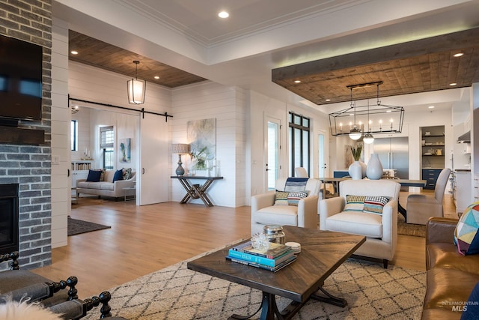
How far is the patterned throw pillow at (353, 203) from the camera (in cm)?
363.1
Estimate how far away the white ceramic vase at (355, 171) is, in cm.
490.6
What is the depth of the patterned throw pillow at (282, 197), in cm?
417.4
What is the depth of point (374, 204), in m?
3.363
